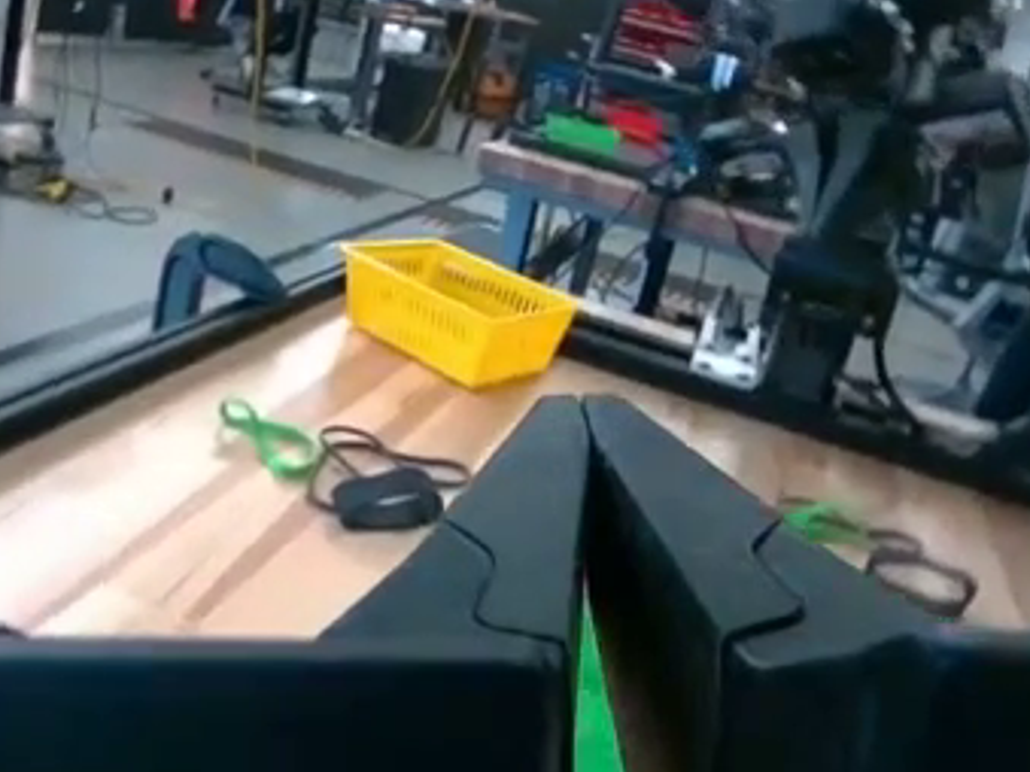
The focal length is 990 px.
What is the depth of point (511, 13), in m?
5.323
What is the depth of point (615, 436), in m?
0.093
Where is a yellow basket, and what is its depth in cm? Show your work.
Location: (436, 299)
Edges: (349, 268), (552, 356)
Size in pixels = sqrt((552 - 349)^2 + (356 - 268)^2) = 221 px
Physical size ≈ 16.1 cm
Depth = focal length * physical size / size in pixels = 990 * 16.1 / 221 = 72.1 cm
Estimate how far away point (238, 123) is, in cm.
592.1
